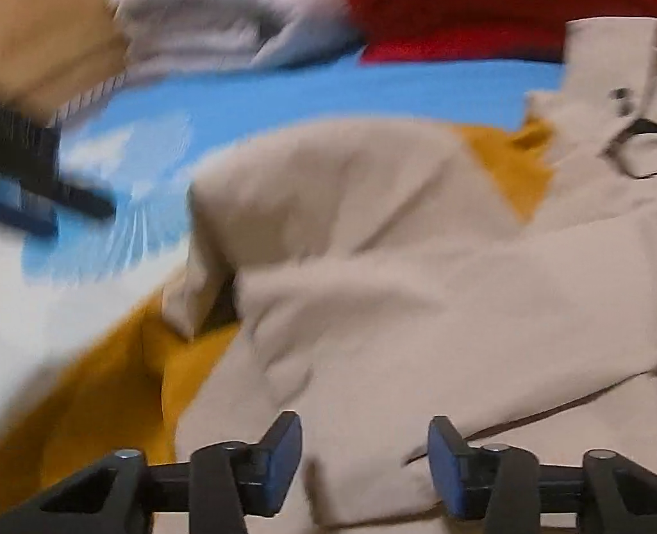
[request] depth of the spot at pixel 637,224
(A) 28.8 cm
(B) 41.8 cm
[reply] A
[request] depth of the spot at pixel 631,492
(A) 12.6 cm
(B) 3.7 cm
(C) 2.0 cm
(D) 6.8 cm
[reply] D
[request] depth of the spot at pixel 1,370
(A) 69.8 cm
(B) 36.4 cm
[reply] B
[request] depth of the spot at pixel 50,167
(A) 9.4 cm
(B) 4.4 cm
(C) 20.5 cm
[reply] C
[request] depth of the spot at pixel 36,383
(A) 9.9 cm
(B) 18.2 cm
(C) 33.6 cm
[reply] C
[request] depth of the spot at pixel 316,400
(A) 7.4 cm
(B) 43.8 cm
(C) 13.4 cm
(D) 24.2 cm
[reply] D
